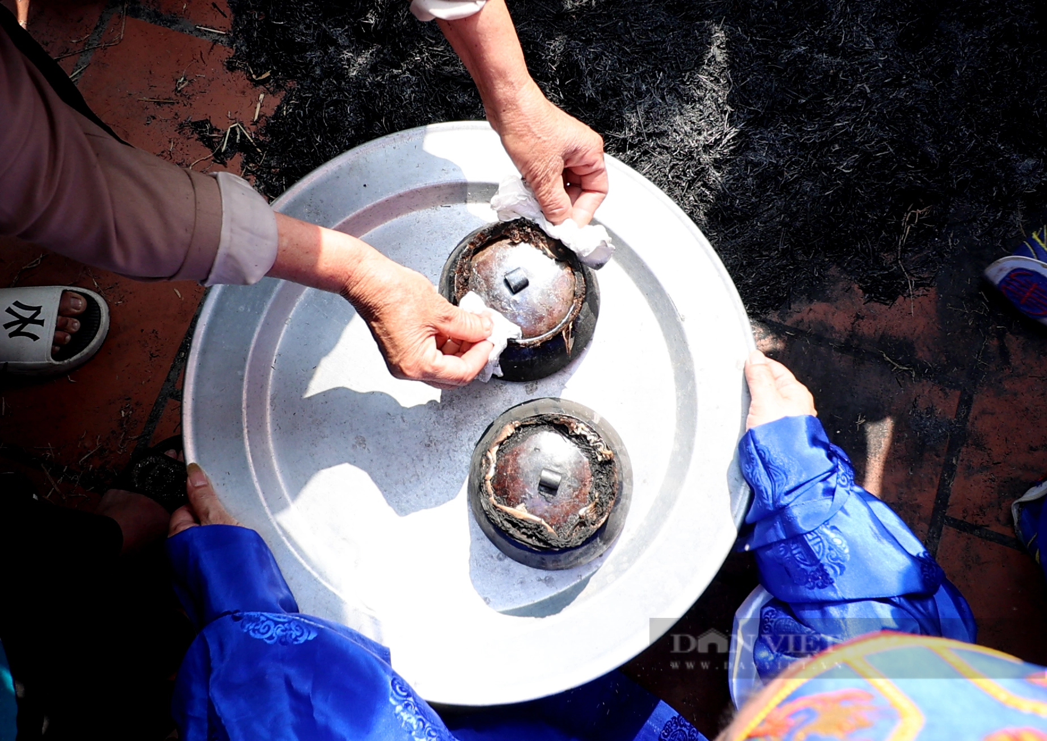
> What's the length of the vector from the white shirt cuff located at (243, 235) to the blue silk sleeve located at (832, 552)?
63 centimeters
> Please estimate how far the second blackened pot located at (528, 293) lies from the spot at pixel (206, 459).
38 centimeters
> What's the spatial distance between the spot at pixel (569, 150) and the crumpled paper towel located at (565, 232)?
8 centimeters
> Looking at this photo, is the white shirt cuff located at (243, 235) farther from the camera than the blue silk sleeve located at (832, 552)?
No
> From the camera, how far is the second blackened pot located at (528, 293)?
71 centimeters
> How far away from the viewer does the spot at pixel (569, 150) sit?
73 centimeters
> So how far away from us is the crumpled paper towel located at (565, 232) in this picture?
73 centimeters
